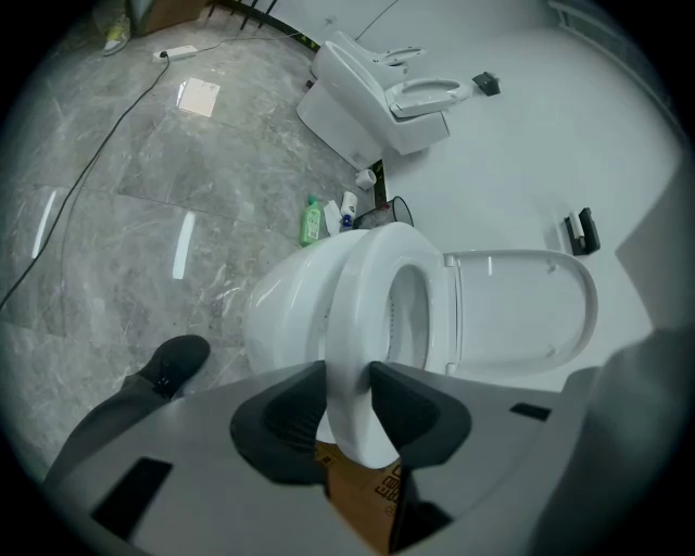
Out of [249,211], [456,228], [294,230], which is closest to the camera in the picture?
[249,211]

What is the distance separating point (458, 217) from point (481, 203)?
0.140 metres

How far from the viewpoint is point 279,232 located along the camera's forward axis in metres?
0.575

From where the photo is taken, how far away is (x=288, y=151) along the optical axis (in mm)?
614

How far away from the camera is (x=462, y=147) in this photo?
70.1 cm

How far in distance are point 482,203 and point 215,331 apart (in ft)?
3.988

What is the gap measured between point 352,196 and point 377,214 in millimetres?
176

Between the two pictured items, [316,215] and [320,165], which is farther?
[320,165]

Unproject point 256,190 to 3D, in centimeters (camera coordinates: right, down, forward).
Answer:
(-33.7, -33.3, 51.2)

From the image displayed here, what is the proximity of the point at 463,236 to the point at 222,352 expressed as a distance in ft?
3.581

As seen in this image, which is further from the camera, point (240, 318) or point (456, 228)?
point (456, 228)

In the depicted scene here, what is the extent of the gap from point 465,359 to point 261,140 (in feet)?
3.744

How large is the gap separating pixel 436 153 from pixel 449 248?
0.645 metres

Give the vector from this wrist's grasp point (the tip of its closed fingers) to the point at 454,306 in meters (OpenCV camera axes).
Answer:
(0.318, 0.025, 0.345)

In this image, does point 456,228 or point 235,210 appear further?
point 456,228

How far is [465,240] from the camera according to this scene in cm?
69.9

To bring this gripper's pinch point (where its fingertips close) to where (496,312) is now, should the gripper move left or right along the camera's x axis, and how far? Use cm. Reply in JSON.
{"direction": "right", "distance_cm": 46.2}

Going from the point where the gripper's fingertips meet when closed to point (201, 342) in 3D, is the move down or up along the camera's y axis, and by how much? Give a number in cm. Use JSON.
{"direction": "down", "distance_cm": 12.0}

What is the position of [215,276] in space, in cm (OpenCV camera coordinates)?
(-39.7, -1.5, 41.1)

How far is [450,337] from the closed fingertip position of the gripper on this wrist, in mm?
475

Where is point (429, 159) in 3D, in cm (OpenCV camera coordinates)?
(51.2, -78.0, 84.4)

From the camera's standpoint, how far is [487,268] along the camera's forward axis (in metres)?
0.441

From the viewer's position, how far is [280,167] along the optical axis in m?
0.586

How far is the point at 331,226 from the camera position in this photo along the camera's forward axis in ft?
2.529

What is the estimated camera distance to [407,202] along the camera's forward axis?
93.5 cm

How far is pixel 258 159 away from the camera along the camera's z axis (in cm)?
51.4

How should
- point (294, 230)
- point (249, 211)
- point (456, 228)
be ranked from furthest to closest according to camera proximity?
point (456, 228) → point (294, 230) → point (249, 211)
